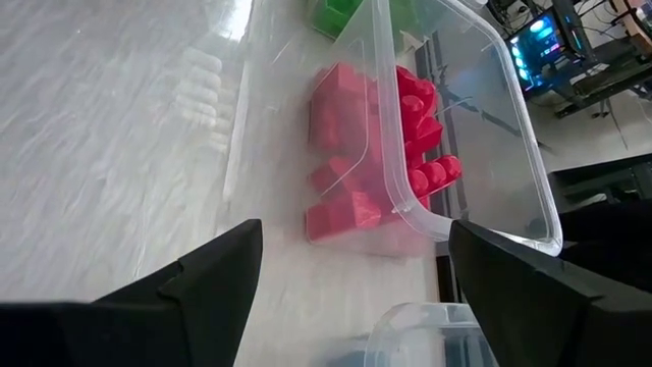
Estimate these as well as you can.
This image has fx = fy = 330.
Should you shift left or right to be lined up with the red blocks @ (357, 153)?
right

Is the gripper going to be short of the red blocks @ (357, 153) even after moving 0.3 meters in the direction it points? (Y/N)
N

